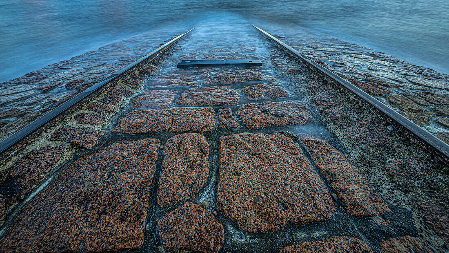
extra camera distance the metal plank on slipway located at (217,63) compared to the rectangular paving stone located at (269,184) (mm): 1065
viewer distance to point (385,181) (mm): 750
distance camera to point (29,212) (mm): 674
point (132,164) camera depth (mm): 803
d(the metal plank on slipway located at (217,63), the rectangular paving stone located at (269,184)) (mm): 1356
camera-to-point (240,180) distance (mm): 745
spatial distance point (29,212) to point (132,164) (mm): 354
